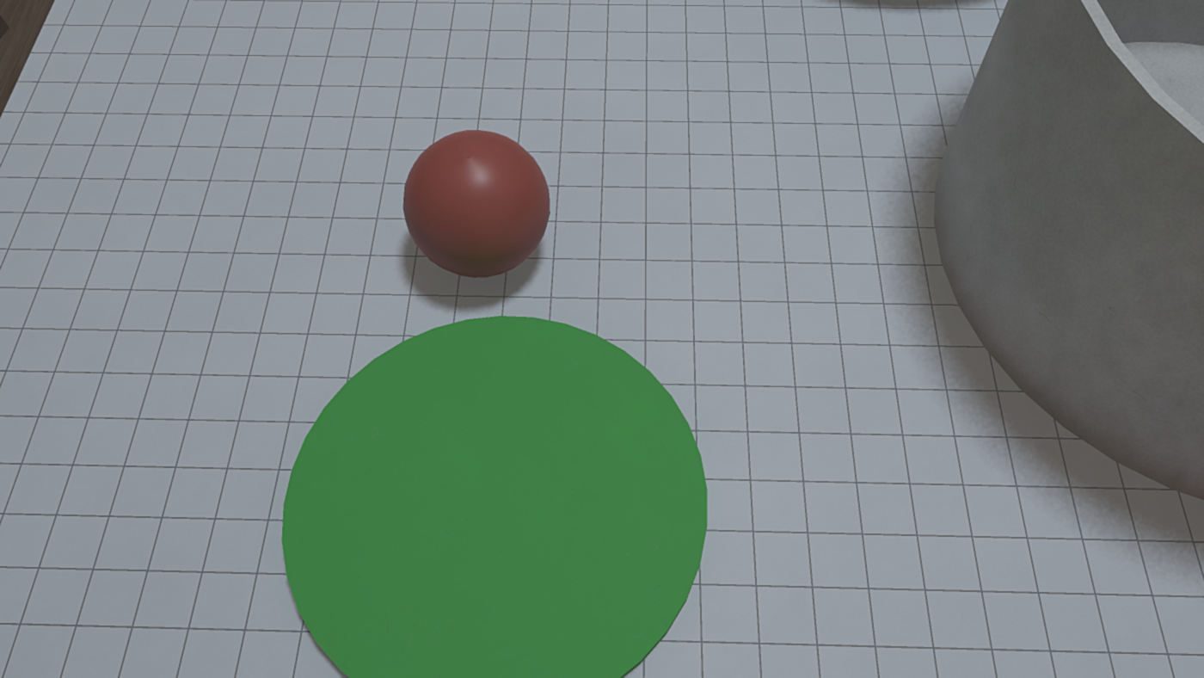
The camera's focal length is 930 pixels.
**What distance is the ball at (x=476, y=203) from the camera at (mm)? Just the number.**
234

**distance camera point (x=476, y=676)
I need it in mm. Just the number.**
208

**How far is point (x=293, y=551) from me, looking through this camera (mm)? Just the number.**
222

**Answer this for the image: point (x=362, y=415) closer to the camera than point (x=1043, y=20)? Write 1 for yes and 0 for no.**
0

